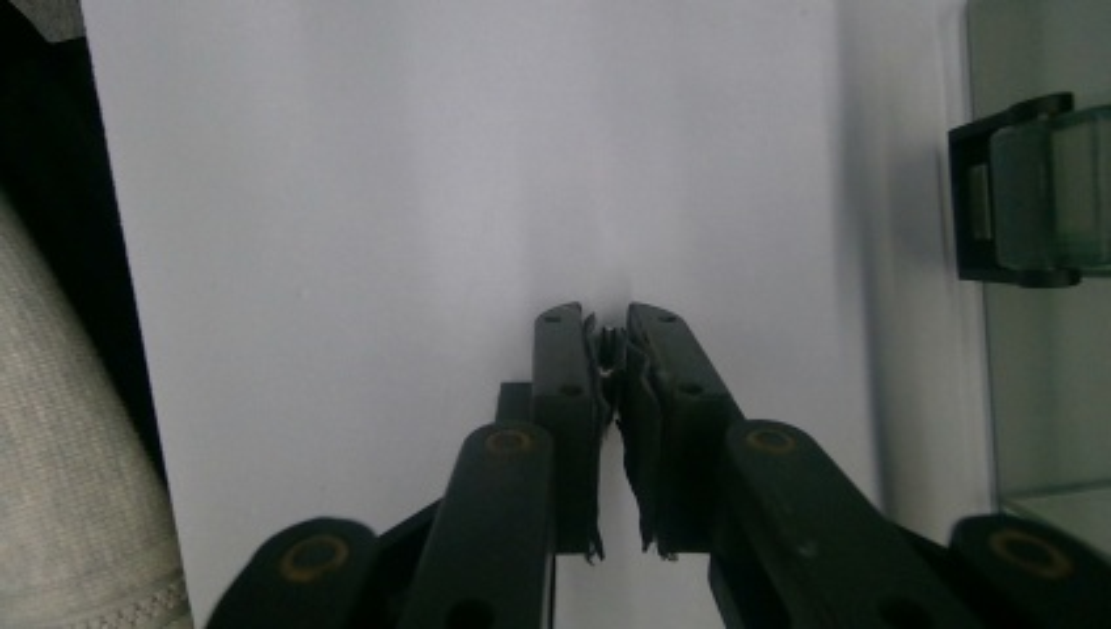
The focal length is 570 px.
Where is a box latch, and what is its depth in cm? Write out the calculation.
Position in the image: (1031, 192)
Edges: (1029, 100), (1029, 286)
Span in pixels = 286 − 100 = 186 px
Real span ≈ 2.6 cm
Depth = focal length × real span ÷ span in pixels = 570 × 2.6 ÷ 186 = 8.0 cm
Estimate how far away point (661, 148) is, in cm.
10.7
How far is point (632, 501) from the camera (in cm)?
10.6
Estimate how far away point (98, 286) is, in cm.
18.5
